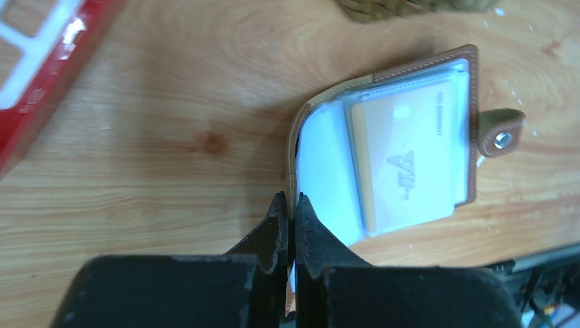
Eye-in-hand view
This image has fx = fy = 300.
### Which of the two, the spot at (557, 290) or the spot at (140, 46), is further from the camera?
the spot at (557, 290)

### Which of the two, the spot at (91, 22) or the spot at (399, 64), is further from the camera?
the spot at (399, 64)

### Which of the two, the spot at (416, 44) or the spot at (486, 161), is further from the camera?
the spot at (486, 161)

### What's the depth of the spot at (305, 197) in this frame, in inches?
Looks like 5.4 in.

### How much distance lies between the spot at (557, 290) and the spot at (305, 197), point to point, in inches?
Roughly 17.5 in.

